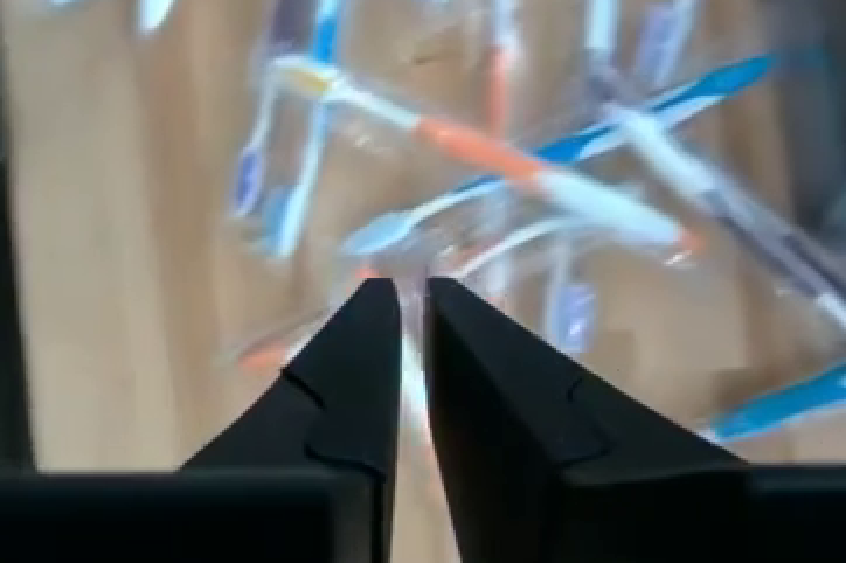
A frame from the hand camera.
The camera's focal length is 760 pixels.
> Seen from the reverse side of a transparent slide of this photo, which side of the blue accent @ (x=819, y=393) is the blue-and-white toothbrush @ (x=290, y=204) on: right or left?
right
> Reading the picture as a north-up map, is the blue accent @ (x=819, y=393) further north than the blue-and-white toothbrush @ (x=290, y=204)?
no
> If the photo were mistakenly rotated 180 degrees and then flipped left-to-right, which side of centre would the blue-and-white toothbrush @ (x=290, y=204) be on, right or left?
left
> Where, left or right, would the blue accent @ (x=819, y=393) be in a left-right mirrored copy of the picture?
left
